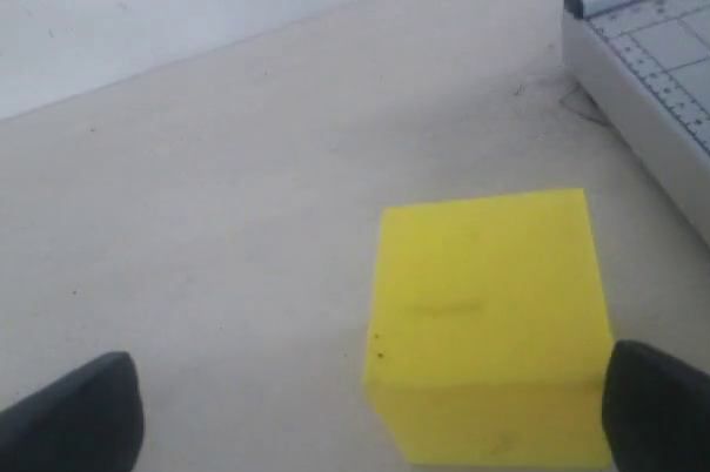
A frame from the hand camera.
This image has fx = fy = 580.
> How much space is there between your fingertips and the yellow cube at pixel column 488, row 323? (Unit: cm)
Approximately 4.1 cm
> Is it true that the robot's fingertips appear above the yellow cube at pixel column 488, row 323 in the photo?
No
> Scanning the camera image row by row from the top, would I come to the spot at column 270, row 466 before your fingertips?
No
